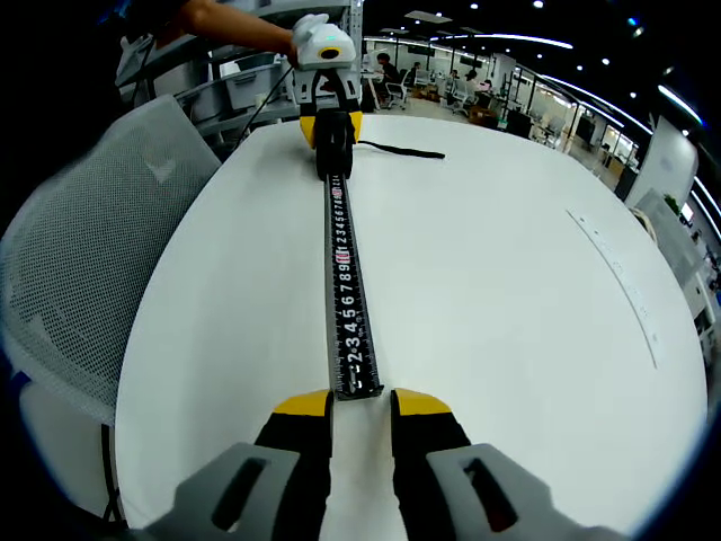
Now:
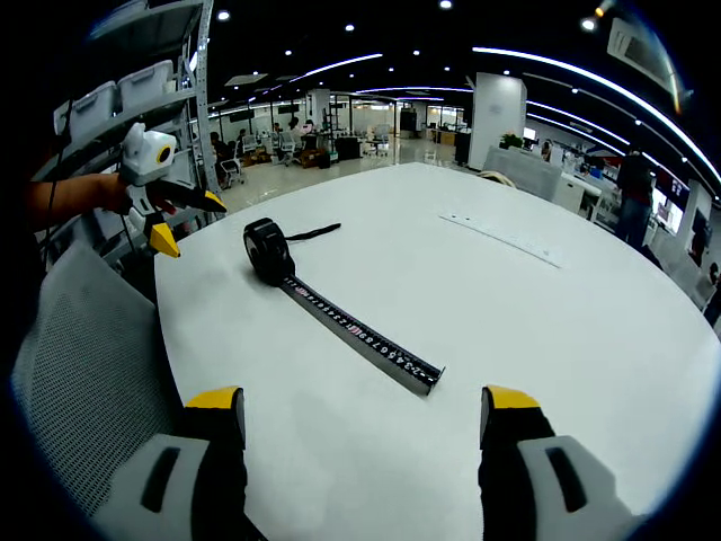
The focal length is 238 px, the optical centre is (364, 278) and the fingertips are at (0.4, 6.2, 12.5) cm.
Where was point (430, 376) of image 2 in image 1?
[362, 383]
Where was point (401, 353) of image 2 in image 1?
[361, 319]
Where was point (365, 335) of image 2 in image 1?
[347, 268]
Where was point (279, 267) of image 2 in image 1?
[333, 160]
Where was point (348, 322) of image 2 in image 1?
[346, 244]
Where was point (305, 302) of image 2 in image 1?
[329, 204]
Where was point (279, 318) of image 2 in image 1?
[299, 210]
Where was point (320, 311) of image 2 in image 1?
[331, 218]
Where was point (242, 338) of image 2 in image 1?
[251, 213]
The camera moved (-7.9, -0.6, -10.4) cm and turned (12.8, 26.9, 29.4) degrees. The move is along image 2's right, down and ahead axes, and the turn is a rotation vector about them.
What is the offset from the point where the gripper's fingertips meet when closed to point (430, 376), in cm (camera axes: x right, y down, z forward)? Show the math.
Same point in image 1: (362, 383)
Lens distortion: small
Without the rotation = (362, 383) rotated by (-12.8, -26.9, -29.4) degrees = (320, 479)
Parallax in x = 320 - 430 = -110 px
Pixels from centre = 320 - 364 = -44 px
Depth = (focal length · move right - pixels from centre · move ahead) / parallax = (238 · (-7.9) - (-44) · (-10.4)) / (-110) = (-1880.2 - 457.6) / (-110) = -2337.8 / (-110) = 21.3 cm
Right of the camera ≈ 6.4 cm
Down from the camera ≈ 9.6 cm
Offset = (right, down, depth) - fingertips = (6.4, 9.6, 21.3) - (0.4, 6.2, 12.5) = (6.0, 3.4, 8.8) cm
Between the fingers? no
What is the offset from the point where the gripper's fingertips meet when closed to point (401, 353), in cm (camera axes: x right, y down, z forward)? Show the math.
Same point in image 1: (361, 319)
Lens distortion: small
Without the rotation = (361, 319) rotated by (-12.8, -26.9, -29.4) degrees = (282, 410)
Parallax in x = 282 - 401 = -119 px
Pixels from centre = 282 - 364 = -82 px
Depth = (focal length · move right - pixels from centre · move ahead) / parallax = (238 · (-7.9) - (-82) · (-10.4)) / (-119) = (-1880.2 - 852.8) / (-119) = -2733 / (-119) = 23.0 cm
Right of the camera ≈ 3.7 cm
Down from the camera ≈ 7.5 cm
Offset = (right, down, depth) - fingertips = (3.7, 7.5, 23.0) - (0.4, 6.2, 12.5) = (3.3, 1.3, 10.5) cm
Between the fingers? no
